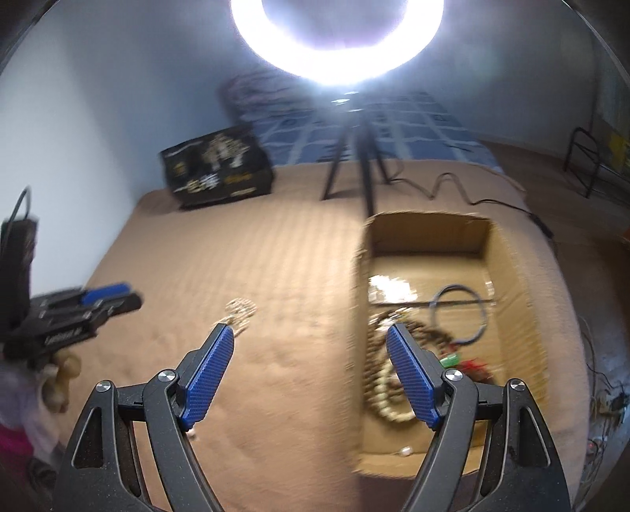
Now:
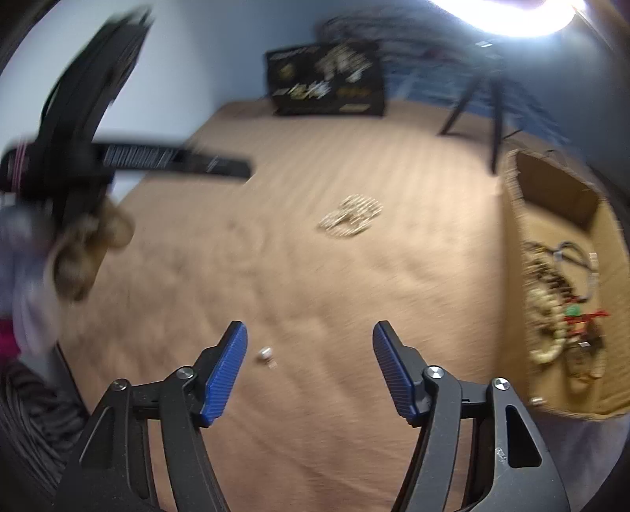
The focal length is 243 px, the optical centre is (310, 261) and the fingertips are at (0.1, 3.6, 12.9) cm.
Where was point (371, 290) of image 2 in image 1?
[249, 381]
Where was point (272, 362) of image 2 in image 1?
[196, 438]
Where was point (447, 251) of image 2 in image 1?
[311, 335]
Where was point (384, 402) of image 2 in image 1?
[270, 458]
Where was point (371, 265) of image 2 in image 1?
[249, 360]
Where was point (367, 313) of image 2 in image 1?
[249, 398]
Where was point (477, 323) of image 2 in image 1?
[335, 396]
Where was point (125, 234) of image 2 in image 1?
[76, 365]
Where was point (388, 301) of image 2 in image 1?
[263, 387]
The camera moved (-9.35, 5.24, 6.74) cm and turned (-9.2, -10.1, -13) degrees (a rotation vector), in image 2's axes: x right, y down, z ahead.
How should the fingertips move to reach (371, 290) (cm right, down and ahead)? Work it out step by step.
In image 1: (249, 381)
Lens distortion: too large to triangulate
Depth ≈ 19.2 cm
Right of the camera ≈ 5.0 cm
Down from the camera ≈ 2.3 cm
From the fingertips = (right, down, depth) - fingertips = (5.0, 2.3, 19.2) - (0.1, 3.6, 12.9) = (4.9, -1.3, 6.3) cm
Between the fingers? no
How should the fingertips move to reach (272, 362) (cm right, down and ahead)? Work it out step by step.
In image 1: (196, 438)
Lens distortion: too large to triangulate
Depth ≈ 17.3 cm
Right of the camera ≈ -2.9 cm
Down from the camera ≈ 7.7 cm
From the fingertips = (right, down, depth) - fingertips = (-2.9, 7.7, 17.3) - (0.1, 3.6, 12.9) = (-3.0, 4.1, 4.4) cm
Between the fingers? no
